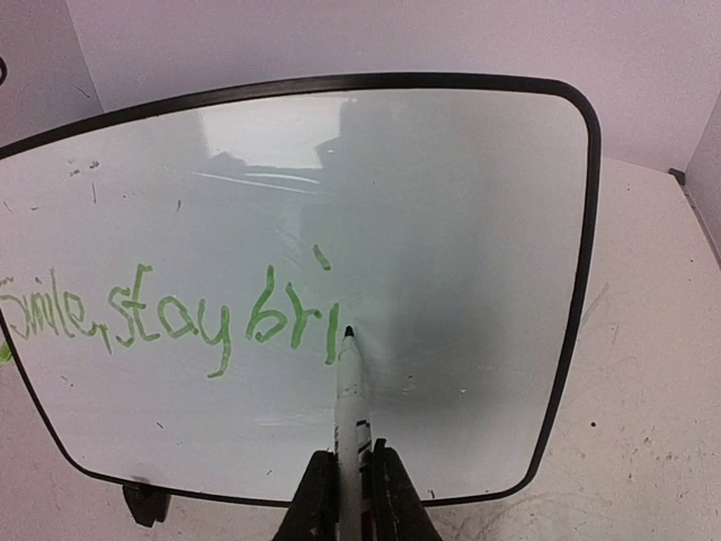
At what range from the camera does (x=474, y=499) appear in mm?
186

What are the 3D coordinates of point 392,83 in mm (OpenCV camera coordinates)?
(13, -63, 118)

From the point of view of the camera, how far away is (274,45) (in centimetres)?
52.8

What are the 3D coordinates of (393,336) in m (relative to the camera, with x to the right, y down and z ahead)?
(0.016, 0.024, 0.150)

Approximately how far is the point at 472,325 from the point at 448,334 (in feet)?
0.03

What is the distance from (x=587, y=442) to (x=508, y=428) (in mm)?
111

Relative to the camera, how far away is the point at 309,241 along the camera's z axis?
138mm

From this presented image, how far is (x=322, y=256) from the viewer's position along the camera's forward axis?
0.459ft

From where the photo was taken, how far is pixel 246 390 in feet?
0.53

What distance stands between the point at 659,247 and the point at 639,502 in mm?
275

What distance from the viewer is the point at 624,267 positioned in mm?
316

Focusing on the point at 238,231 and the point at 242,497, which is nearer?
the point at 238,231

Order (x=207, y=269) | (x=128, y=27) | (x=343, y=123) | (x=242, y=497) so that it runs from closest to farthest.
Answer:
(x=343, y=123) < (x=207, y=269) < (x=242, y=497) < (x=128, y=27)

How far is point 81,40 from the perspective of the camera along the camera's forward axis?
58.9cm

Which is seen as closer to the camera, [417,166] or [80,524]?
[417,166]

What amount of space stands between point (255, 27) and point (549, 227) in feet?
1.88

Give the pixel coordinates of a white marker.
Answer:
[348,396]

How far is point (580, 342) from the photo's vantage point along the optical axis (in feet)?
0.89
